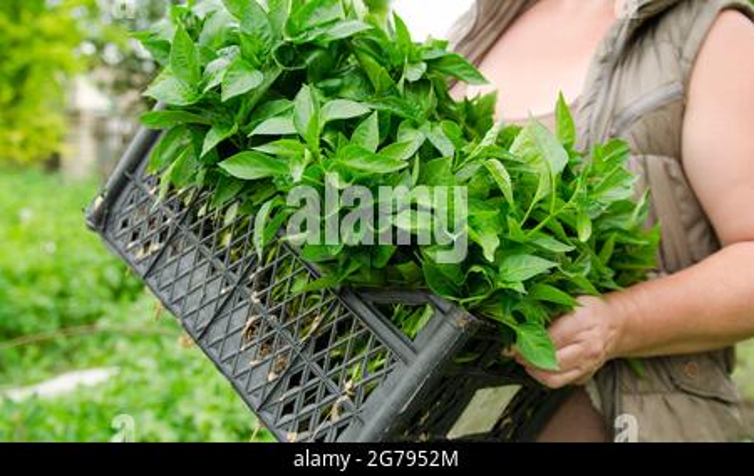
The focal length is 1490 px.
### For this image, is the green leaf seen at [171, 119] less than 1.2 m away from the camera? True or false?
False

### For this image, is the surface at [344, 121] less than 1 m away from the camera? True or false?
False

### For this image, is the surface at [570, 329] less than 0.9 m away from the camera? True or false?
False

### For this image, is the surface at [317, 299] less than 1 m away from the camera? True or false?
False

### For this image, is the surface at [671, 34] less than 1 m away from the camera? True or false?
False

